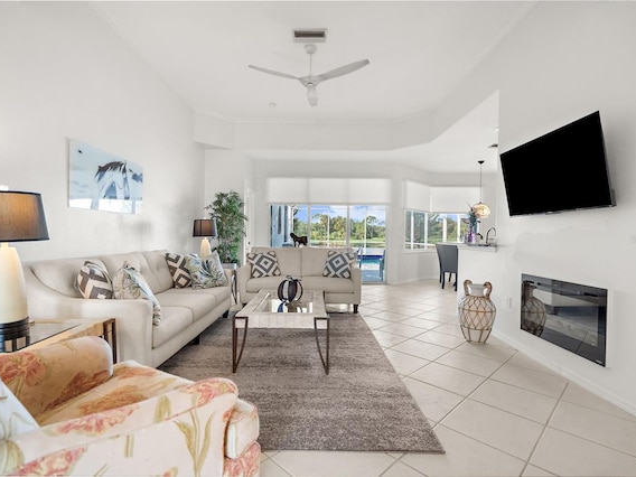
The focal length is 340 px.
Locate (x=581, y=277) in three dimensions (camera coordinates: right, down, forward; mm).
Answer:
(1969, 289, 2566)

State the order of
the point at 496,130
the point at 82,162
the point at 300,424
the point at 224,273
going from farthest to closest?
1. the point at 496,130
2. the point at 224,273
3. the point at 82,162
4. the point at 300,424

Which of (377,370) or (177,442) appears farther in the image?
(377,370)

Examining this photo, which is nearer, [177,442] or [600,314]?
[177,442]

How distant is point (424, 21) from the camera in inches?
130

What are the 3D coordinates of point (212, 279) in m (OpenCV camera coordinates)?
(-1.23, 0.47, 3.92)

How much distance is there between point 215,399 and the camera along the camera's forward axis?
1068 millimetres

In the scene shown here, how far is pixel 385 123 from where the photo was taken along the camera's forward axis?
6.26m

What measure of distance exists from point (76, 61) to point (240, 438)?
3.43 metres

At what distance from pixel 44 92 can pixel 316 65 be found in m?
2.81

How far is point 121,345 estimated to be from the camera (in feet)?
7.66

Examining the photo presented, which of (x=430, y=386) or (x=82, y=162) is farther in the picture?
(x=82, y=162)

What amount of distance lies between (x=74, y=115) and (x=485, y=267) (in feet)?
14.5

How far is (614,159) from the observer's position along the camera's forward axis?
2320mm

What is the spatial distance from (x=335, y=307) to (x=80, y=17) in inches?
170

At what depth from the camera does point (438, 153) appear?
6.61 m

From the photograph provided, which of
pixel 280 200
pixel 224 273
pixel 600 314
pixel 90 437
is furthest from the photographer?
pixel 280 200

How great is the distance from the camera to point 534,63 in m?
3.09

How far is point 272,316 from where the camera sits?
8.76 ft

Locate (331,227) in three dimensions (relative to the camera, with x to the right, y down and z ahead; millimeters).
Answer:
(312, -241, 7682)

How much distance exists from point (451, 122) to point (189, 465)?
16.8 feet

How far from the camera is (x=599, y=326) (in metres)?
2.41

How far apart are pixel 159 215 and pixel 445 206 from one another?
660 centimetres
